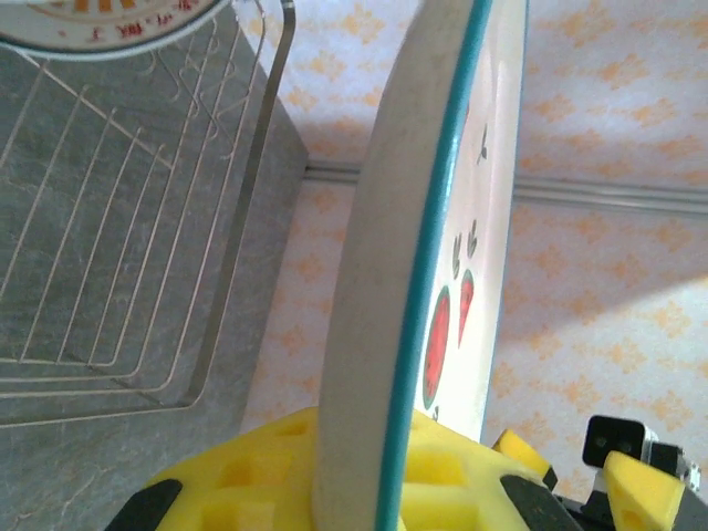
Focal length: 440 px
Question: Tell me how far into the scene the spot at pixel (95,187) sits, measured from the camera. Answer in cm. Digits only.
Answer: 37.4

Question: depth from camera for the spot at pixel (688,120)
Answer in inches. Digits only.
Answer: 22.0

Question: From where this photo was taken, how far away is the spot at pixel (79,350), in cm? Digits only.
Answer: 37.9

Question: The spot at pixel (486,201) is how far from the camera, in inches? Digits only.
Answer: 7.7

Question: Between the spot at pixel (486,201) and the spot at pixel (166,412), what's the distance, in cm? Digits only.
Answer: 47.1

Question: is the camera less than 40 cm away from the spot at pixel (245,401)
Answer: no

